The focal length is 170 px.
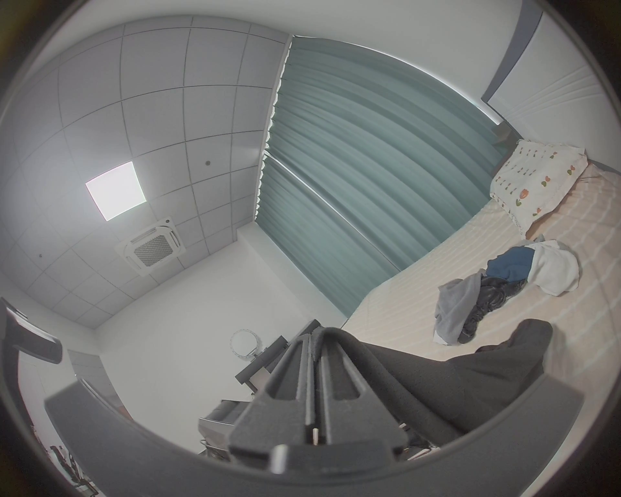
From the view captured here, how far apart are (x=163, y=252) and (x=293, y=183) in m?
2.367

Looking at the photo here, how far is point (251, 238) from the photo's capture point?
3.350 metres

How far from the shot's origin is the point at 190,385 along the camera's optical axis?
1.933 metres

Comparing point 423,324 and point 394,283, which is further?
point 394,283

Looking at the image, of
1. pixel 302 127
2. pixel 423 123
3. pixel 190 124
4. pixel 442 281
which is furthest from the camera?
pixel 302 127

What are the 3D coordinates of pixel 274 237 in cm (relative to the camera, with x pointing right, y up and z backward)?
(-72.2, 24.4, -337.4)

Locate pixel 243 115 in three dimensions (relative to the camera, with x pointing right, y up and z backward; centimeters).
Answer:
(-82.8, 166.7, -167.0)

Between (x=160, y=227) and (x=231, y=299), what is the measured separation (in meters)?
1.760

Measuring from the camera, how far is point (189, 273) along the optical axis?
291.1 cm

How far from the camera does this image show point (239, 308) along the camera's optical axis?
289.5 centimetres

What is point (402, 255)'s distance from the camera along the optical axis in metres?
1.738

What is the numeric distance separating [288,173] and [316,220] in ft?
2.589

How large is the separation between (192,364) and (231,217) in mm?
2732

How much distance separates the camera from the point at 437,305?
542 millimetres

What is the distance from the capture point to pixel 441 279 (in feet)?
2.484

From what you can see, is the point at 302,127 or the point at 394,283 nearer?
the point at 394,283

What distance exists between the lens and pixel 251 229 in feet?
11.365

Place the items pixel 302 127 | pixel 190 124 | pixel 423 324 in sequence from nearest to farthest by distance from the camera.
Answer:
1. pixel 423 324
2. pixel 190 124
3. pixel 302 127

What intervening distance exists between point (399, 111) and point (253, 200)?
2.774 meters

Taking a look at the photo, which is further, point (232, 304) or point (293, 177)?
point (232, 304)

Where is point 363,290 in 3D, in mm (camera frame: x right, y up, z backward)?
(808, -625, -2408)

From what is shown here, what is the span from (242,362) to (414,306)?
2869 mm

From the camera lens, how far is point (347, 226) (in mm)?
2065
